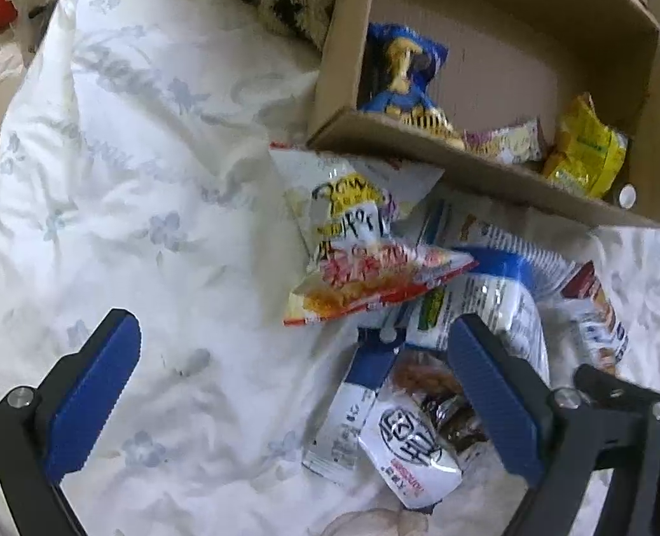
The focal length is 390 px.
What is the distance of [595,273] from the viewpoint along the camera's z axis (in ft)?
0.95

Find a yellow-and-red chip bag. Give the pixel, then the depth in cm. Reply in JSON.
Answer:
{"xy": [353, 243], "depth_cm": 18.1}

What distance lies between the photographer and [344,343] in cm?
22.0

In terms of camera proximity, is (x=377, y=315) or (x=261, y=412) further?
(x=377, y=315)

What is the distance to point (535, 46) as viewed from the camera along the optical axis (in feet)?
0.93

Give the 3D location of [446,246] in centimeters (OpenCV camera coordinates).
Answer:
(7.1, -1.2, 23.3)

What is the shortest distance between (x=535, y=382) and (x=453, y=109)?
0.24m

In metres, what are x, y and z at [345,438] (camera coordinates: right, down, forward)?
(0.010, 0.096, 0.205)

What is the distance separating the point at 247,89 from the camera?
0.24 metres

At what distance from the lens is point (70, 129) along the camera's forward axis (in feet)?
0.65

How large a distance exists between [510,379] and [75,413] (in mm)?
98

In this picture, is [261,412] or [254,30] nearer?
[261,412]

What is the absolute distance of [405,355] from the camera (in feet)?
0.72

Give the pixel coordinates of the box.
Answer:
(481, 174)

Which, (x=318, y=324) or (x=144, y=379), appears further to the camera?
(x=318, y=324)

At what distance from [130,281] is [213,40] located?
0.18 meters

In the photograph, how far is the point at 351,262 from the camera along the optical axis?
0.18m

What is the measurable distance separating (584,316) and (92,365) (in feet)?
1.08

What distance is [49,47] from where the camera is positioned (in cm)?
21.3
